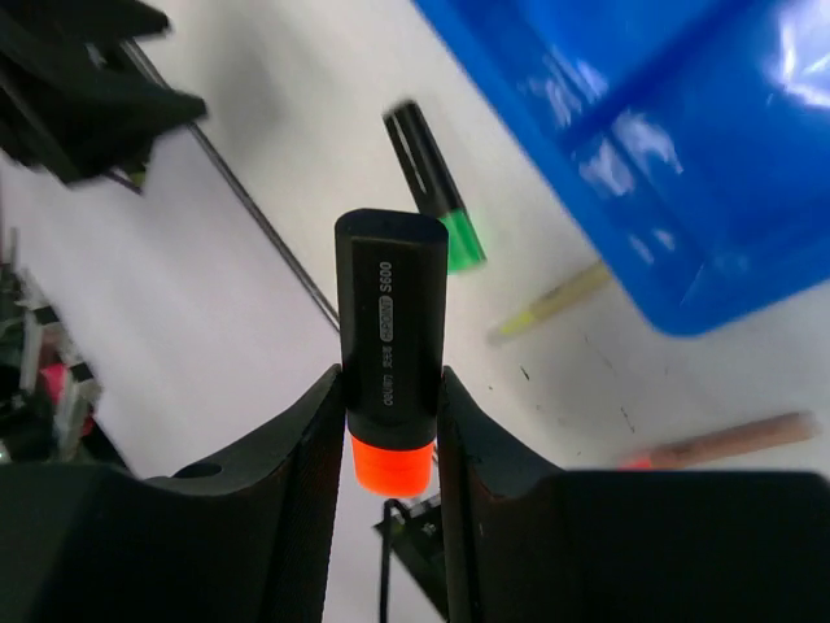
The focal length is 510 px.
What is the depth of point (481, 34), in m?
0.200
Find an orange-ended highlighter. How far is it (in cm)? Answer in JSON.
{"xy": [391, 252], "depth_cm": 10.7}
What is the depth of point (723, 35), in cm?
20.9
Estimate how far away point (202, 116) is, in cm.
29.0
